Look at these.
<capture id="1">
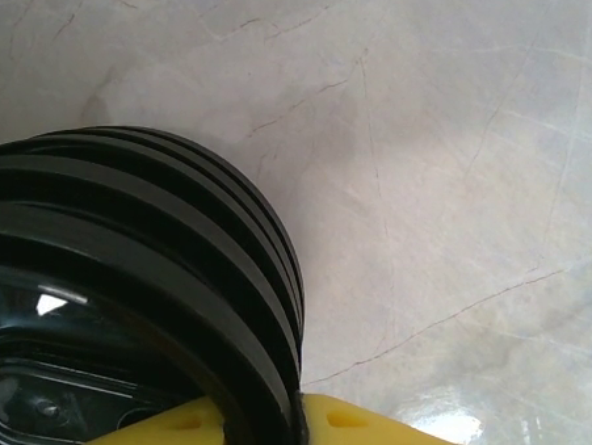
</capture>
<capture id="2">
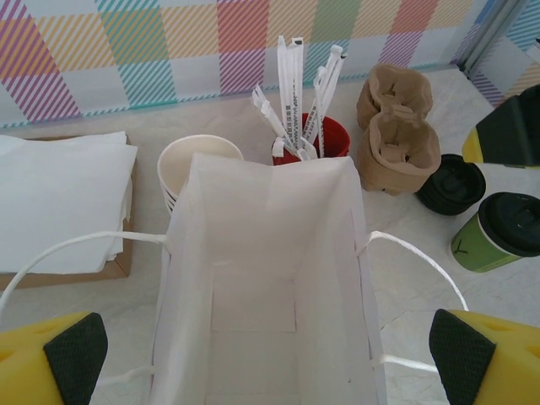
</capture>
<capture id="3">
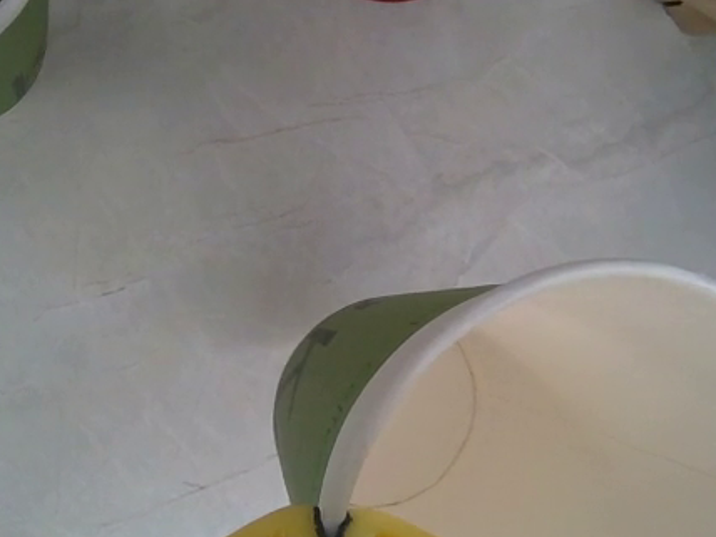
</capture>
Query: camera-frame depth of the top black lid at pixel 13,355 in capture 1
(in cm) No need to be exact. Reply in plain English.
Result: Depth: 9 centimetres.
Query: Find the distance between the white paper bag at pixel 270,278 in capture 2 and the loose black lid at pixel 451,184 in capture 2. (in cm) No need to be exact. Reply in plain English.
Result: It's about 33 centimetres.
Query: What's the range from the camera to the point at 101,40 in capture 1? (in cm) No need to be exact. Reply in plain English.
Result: That's 14 centimetres.
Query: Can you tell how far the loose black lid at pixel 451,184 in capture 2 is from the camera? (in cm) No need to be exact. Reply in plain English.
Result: Around 52 centimetres.
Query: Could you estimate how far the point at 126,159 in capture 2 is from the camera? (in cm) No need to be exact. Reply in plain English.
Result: Maybe 47 centimetres.
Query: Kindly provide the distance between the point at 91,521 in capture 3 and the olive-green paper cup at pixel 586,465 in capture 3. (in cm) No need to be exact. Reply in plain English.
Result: It comes to 17 centimetres.
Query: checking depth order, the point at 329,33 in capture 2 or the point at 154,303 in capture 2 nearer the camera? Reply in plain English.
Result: The point at 154,303 in capture 2 is closest.
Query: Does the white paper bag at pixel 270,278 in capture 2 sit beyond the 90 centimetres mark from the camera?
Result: no
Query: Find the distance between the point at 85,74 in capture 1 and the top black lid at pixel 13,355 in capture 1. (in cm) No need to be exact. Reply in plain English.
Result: About 8 centimetres.
